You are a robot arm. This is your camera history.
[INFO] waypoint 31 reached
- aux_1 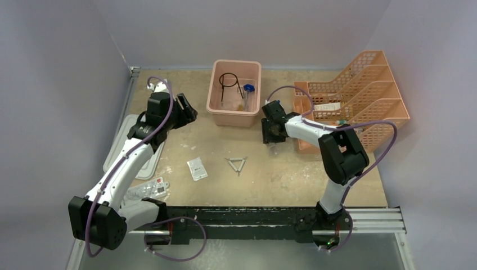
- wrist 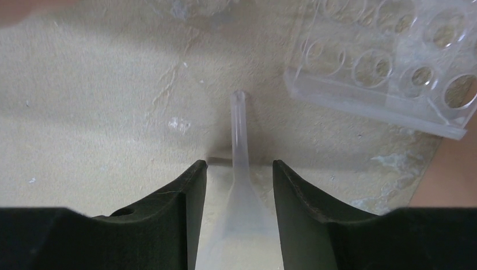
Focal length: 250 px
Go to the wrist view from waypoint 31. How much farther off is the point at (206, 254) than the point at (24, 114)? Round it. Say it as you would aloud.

five centimetres

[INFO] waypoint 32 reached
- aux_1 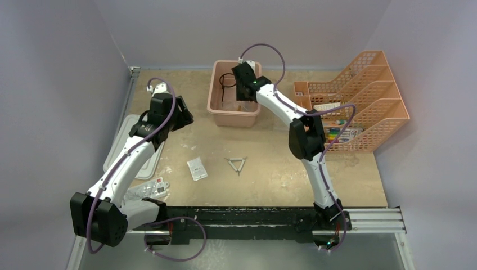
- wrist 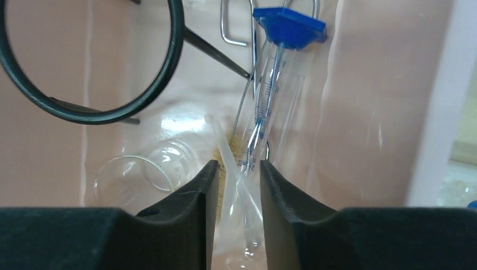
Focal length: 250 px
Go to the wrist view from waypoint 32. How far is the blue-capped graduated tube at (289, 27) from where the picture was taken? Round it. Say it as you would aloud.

sixteen centimetres

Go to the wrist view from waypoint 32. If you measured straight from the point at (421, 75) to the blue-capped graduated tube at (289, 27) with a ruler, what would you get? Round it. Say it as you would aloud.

ten centimetres

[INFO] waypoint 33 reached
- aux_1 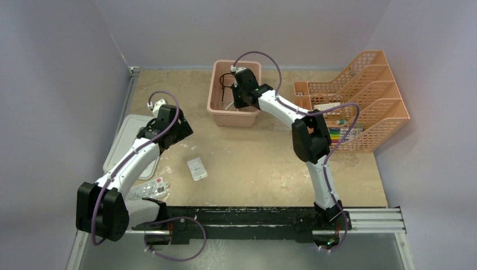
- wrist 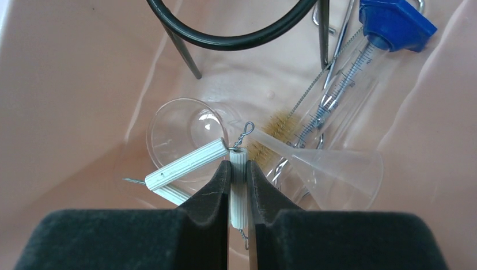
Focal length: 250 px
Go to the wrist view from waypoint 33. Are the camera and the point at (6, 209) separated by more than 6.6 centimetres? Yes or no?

yes

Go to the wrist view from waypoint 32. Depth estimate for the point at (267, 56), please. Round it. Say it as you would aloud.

twenty-one centimetres

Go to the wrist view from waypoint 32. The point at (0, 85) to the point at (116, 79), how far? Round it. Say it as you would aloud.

nine centimetres

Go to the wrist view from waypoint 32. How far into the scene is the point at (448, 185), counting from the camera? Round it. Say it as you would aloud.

twenty-three centimetres

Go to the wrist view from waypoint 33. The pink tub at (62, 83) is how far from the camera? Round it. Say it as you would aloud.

thirteen centimetres

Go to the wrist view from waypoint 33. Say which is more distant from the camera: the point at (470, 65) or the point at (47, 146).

the point at (470, 65)

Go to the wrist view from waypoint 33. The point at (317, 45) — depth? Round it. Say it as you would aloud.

twenty-one centimetres

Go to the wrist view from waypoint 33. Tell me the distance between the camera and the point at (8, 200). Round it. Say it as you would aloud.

thirteen centimetres

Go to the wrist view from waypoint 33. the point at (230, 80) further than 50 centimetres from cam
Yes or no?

no

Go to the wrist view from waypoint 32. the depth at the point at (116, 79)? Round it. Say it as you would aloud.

twenty-two centimetres

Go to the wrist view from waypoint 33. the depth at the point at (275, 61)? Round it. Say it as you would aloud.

twenty-two centimetres

